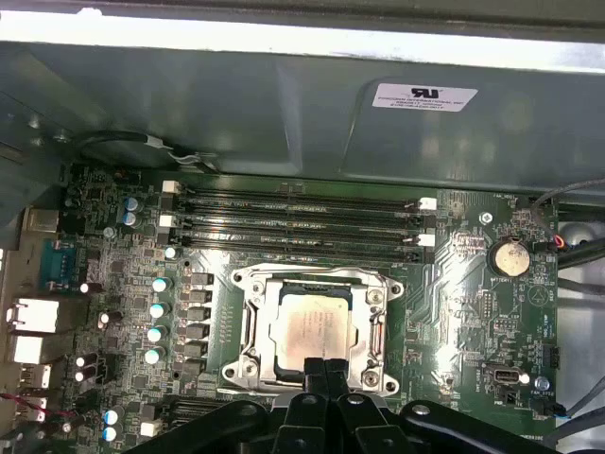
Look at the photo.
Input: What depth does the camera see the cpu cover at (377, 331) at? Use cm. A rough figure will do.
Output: Approx. 22 cm
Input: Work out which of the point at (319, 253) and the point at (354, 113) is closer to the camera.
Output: The point at (354, 113)
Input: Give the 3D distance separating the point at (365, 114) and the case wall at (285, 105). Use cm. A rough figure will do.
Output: Approx. 3 cm
